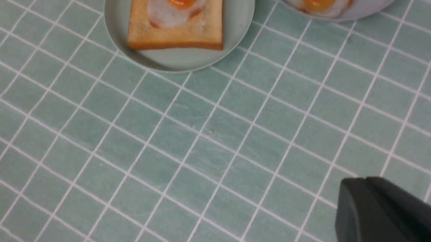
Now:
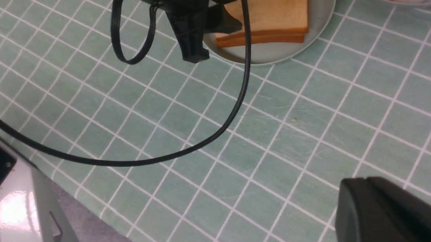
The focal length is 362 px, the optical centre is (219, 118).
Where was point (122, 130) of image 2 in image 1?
[17, 139]
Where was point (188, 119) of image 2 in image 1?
[95, 127]
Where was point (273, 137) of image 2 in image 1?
[189, 149]
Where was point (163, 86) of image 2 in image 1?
[67, 89]
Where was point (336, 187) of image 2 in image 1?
[251, 201]
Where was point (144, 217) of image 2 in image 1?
[43, 238]
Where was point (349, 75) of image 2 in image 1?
[265, 87]
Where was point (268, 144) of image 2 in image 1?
[184, 156]
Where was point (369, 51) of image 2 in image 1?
[285, 63]
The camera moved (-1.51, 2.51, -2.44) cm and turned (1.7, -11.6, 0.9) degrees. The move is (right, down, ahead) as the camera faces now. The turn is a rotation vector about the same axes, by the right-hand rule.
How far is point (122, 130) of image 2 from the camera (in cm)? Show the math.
Same point in image 1: (17, 139)
Lens distortion: small
Without the rotation = (17, 139) rotated by (-1.7, 11.6, -0.9) degrees = (105, 150)
Parallax in y = 150 - 130 = 20 px
Pixels from centre = 150 - 118 = 32 px
Depth = (focal length · move down - pixels from centre · move ahead) / parallax = (362 · 2.51 - 32 · (-2.44)) / 20 = (908.62 - (-78.08)) / 20 = 986.7 / 20 = 49.3 cm
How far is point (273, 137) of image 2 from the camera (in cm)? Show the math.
Same point in image 1: (189, 149)
Lens distortion: small
Without the rotation = (189, 149) rotated by (-1.7, 11.6, -0.9) degrees = (263, 160)
Parallax in y = 160 - 137 = 23 px
Pixels from centre = 160 - 118 = 42 px
Depth = (focal length · move down - pixels from centre · move ahead) / parallax = (362 · 2.51 - 42 · (-2.44)) / 23 = (908.62 - (-102.48)) / 23 = 1011.1 / 23 = 44.0 cm
